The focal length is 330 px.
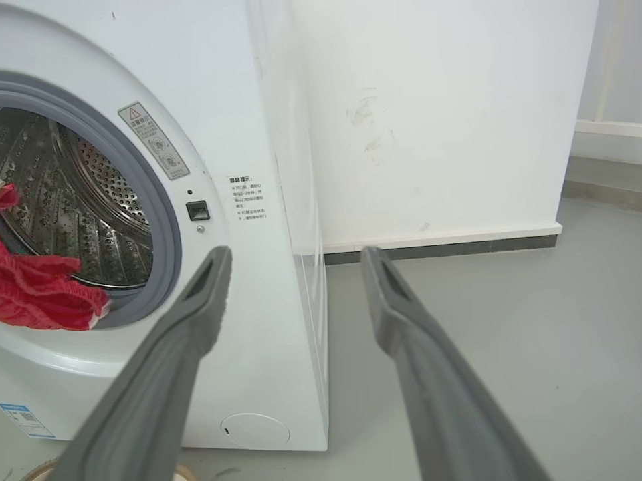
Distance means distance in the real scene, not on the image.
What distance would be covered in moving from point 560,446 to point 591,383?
0.164m

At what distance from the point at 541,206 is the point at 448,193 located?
0.260m

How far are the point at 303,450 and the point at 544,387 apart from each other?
470 mm

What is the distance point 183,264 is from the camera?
15.28 inches

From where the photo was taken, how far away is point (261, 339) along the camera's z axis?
42.0 centimetres

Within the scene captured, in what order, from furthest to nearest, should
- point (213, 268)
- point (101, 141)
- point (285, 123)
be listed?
point (285, 123) → point (101, 141) → point (213, 268)

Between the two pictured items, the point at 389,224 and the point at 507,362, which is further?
the point at 389,224

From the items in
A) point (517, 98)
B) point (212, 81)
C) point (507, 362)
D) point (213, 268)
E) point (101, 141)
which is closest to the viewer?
point (213, 268)

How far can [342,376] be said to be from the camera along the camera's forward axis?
0.716 meters

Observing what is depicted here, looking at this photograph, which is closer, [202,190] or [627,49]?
[202,190]

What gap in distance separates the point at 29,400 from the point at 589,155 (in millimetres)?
1861

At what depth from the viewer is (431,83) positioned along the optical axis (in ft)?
2.630

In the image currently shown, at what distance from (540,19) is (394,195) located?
0.498 m

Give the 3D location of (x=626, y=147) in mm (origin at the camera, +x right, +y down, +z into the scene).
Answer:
(1128, -345, 1262)

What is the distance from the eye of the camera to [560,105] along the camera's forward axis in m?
0.821

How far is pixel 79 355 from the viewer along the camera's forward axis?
478 millimetres

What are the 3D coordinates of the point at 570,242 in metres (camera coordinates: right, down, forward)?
(0.751, 0.005, 1.042)

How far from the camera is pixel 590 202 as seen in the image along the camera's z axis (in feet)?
4.019

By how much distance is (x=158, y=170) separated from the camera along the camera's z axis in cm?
32.7

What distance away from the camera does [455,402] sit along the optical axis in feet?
0.219

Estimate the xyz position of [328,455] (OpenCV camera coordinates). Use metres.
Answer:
(0.013, 0.378, 0.575)

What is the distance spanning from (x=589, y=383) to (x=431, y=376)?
2.590 ft
